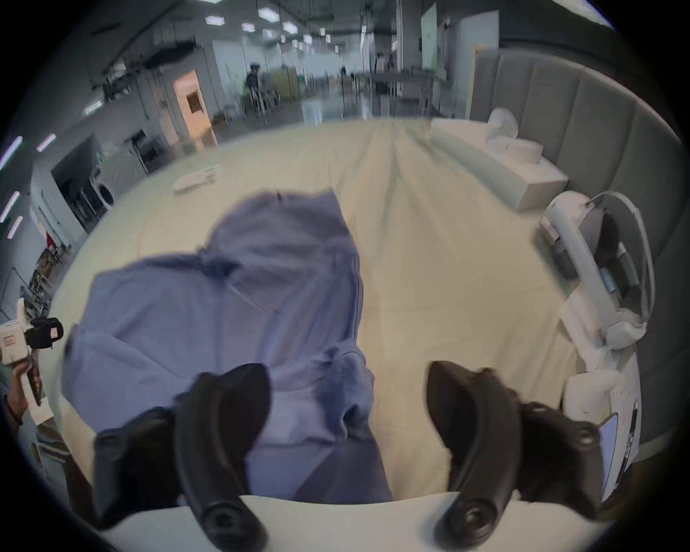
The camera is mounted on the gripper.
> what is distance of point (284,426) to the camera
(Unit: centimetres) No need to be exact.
12 cm.
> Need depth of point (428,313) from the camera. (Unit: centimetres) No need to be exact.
Looks like 18 cm.
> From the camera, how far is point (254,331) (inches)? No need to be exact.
7 in or so.
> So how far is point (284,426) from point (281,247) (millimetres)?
~168 mm
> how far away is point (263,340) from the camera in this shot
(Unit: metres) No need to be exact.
0.16 m or so.
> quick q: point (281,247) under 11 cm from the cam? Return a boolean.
false
